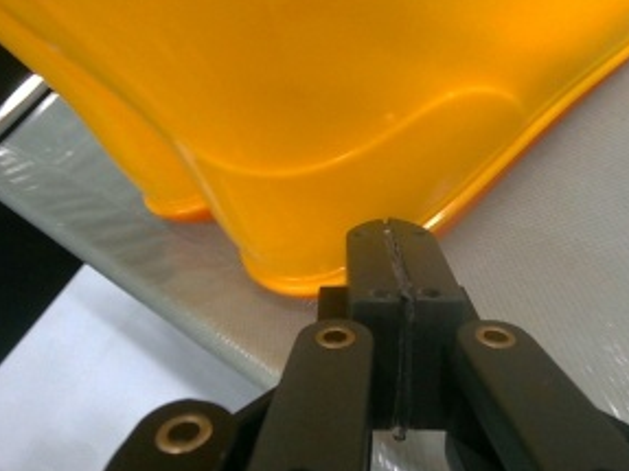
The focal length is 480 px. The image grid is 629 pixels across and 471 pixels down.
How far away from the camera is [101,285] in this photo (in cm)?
49.2

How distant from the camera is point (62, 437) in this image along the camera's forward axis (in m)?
0.41

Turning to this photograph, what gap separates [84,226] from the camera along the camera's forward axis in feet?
0.69

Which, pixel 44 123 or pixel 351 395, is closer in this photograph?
pixel 351 395

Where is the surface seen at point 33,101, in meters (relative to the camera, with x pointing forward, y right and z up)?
(0.322, -0.183, 0.088)

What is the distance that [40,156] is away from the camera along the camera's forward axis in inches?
10.96

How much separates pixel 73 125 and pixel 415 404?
27.4 centimetres

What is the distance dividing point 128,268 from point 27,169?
0.14 m

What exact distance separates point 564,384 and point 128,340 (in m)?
0.43

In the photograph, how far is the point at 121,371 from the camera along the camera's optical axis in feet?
1.36

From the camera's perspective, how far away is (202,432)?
0.06m

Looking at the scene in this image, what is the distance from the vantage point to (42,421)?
426 mm

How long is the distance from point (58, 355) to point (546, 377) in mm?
494

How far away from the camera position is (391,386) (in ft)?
0.27

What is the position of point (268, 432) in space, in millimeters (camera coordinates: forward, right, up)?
(55, -5, -23)

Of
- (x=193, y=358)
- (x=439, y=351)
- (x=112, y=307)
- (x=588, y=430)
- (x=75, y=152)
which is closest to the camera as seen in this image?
(x=588, y=430)

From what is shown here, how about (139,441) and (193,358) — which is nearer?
(139,441)

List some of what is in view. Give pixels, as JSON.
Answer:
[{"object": "orange boot", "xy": [342, 101]}]
